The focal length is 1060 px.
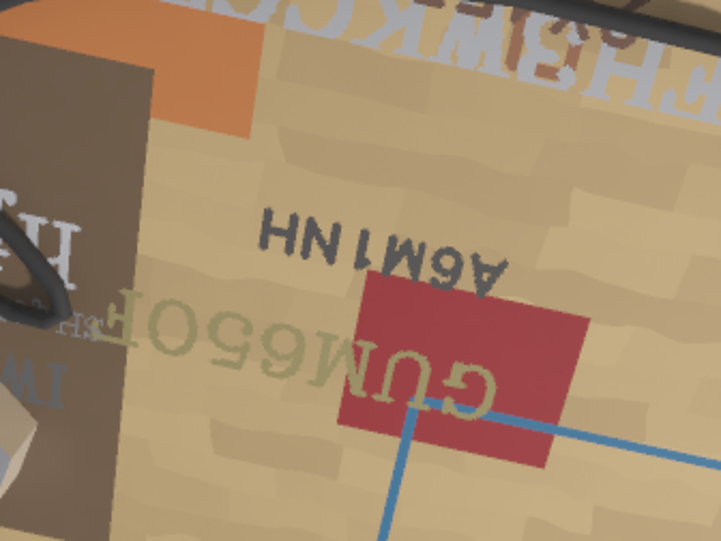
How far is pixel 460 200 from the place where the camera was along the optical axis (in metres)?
0.245

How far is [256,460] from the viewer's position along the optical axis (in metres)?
0.282

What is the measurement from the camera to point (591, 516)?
276 millimetres

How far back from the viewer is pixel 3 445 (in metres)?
0.270

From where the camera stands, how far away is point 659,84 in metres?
0.228

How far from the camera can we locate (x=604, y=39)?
0.226 m

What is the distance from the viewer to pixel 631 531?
276 millimetres

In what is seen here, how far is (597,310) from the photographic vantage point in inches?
9.91
